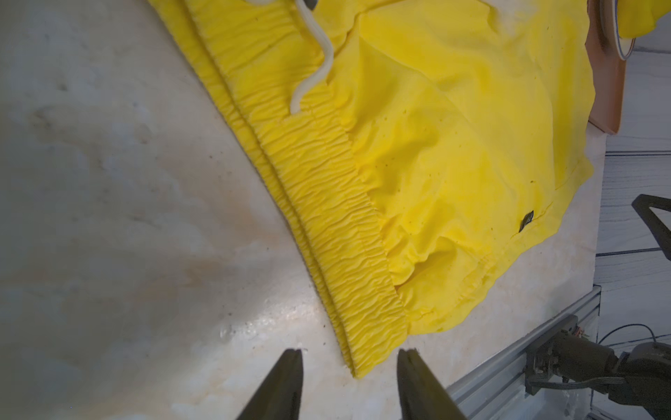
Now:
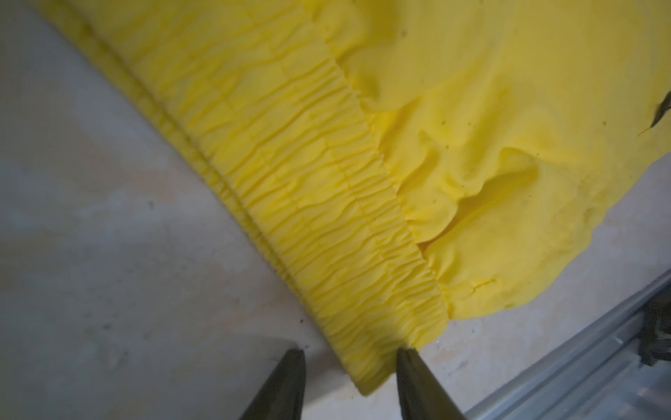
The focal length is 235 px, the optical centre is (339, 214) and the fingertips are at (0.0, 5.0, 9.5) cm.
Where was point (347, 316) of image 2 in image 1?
[358, 322]
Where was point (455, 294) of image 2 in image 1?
[412, 317]
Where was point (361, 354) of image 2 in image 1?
[362, 347]
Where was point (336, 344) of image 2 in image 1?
[350, 338]
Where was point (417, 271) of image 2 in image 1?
[394, 301]
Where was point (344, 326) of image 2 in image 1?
[356, 327]
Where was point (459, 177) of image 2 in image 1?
[416, 251]
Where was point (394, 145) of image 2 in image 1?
[387, 233]
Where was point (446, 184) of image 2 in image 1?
[409, 254]
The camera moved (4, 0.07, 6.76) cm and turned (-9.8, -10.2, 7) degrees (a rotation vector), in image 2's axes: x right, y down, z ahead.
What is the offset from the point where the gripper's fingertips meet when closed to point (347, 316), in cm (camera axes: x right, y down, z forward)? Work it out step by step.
Match in image 1: (358, 322)
Lens distortion: small
Corrected for the turn = (358, 322) rotated by (9.8, 10.2, -7) degrees = (409, 274)
Parallax in x = 409 - 347 = 62 px
Pixels from centre = 409 - 339 = 70 px
Depth = (focal length × move right - pixels from centre × move ahead) / parallax = (235 × 4 - 70 × 6.76) / 62 = (940 - 473.2) / 62 = 466.8 / 62 = 7.5 cm
Right of the camera ≈ 0.3 cm
Down from the camera ≈ 3.0 cm
Offset = (right, down, depth) - fingertips = (0.3, 3.0, 7.5) - (0.0, 5.0, 9.5) = (0.3, -2.0, -2.0) cm
Between the fingers? no
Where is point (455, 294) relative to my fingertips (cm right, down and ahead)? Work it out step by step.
Match in image 1: (412, 317)
Lens distortion: small, but non-square pixels can throw off triangulation
Estimated depth ≈ 10.1 cm
Right of the camera ≈ 5.0 cm
Down from the camera ≈ 3.2 cm
Offset = (right, down, depth) - fingertips = (5.0, 3.2, 10.1) - (0.0, 5.0, 9.5) = (5.0, -1.8, 0.6) cm
Between the fingers? maybe
